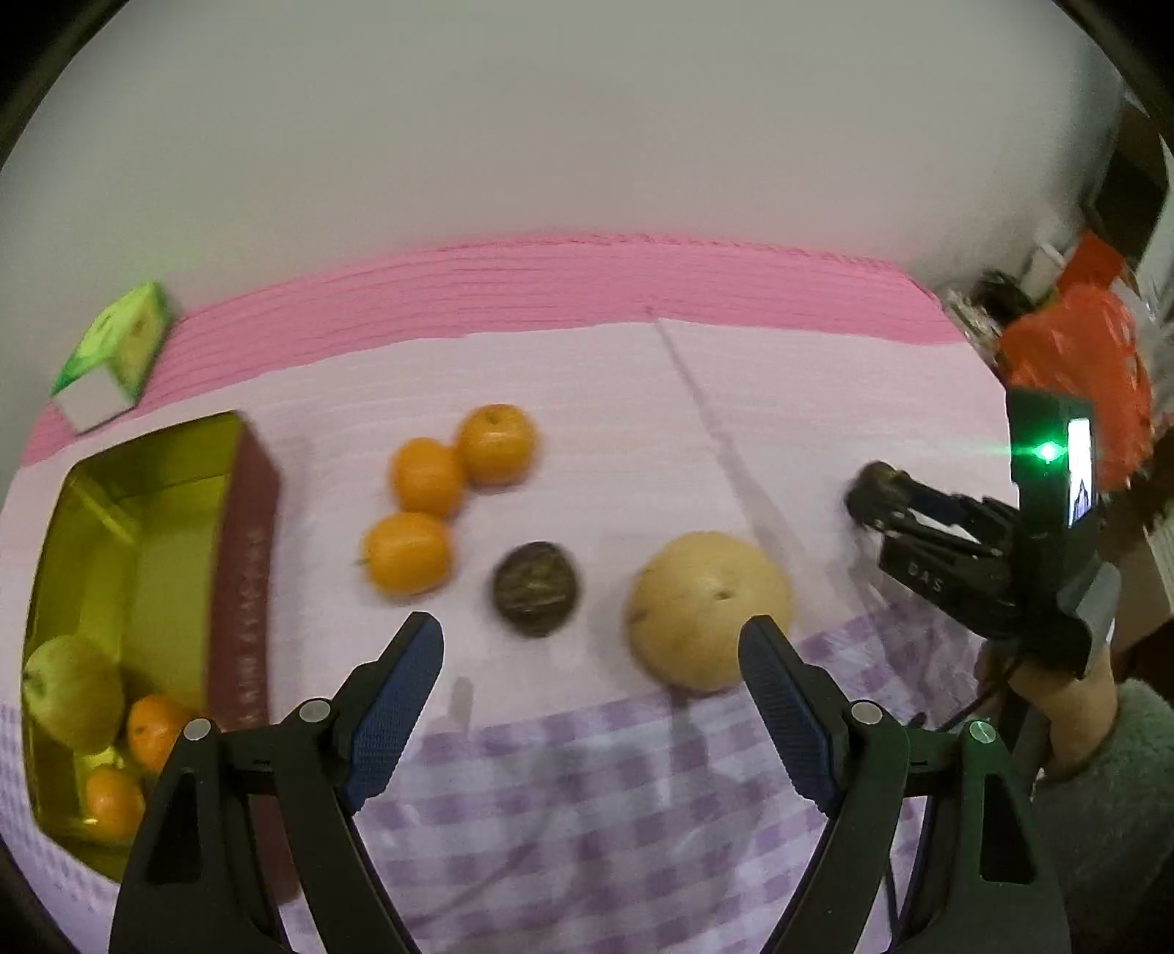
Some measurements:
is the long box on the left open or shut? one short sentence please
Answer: it's open at the top, so you can see inside it.
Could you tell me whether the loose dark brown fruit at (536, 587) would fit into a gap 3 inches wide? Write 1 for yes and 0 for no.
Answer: 1
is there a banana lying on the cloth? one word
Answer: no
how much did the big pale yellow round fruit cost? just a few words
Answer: can't tell from the photo
